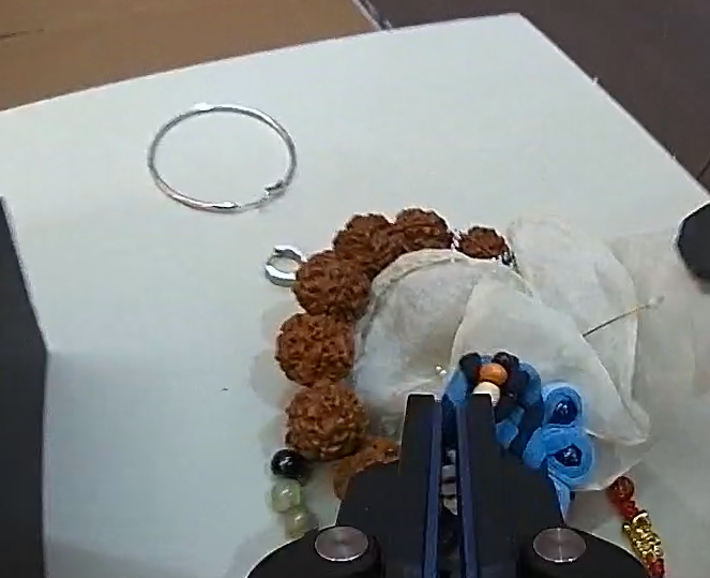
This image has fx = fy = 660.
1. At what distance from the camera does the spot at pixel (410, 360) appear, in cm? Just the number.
15.9
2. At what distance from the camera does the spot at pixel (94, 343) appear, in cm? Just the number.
16.9
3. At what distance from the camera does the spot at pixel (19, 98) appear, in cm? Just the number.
82.6
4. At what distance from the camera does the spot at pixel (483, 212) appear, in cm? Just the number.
22.3
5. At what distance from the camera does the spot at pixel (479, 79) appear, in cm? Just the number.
26.8
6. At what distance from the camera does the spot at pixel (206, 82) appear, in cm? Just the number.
23.8
